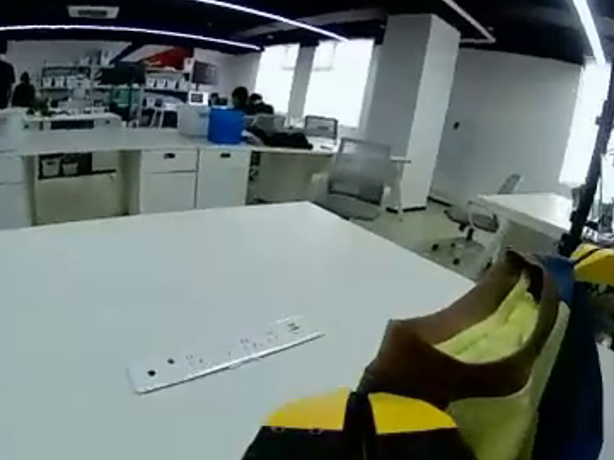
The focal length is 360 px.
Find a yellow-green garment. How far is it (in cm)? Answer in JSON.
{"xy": [498, 426], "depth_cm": 12.0}
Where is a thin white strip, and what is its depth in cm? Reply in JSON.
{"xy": [169, 34], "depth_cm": 507.0}
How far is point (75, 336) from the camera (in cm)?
37.5
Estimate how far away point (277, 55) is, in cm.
575.8
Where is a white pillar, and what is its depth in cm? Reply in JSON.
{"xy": [415, 70], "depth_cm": 397.5}
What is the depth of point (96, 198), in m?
2.949
